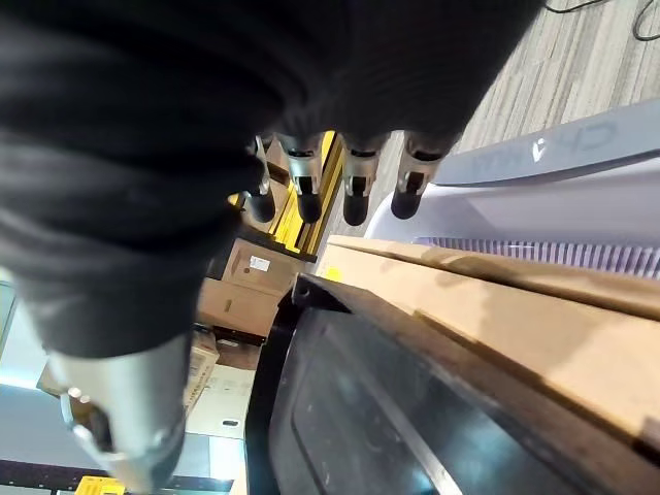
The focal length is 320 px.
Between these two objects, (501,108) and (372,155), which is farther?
(501,108)

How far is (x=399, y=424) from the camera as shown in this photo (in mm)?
157

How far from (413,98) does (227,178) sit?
0.175 ft

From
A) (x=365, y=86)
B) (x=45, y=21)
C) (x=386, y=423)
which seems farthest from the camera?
(x=386, y=423)

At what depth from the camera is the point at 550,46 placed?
0.852 meters

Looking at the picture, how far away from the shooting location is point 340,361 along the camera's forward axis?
8.52 inches

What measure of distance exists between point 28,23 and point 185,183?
0.143ft

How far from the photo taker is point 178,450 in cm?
14.6

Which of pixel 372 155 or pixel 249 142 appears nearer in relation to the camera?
pixel 249 142

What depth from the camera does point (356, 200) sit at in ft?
0.508

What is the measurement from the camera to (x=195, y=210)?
0.068 metres

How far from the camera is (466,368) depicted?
11.4 cm

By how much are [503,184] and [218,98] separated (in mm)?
257

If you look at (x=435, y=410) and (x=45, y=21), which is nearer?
(x=45, y=21)

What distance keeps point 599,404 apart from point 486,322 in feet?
0.155

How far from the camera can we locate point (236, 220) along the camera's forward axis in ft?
0.273

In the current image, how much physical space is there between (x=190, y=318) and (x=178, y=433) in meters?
0.066

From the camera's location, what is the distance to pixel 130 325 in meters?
0.074

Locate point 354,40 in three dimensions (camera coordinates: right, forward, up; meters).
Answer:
(0.008, 0.069, 0.048)

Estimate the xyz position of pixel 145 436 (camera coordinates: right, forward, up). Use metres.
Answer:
(-0.058, 0.111, -0.059)

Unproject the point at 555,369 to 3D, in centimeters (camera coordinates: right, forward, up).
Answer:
(8.3, 11.1, -3.7)

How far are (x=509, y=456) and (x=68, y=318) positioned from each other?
0.133 metres

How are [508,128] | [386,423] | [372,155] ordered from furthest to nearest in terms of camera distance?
[508,128] → [386,423] → [372,155]
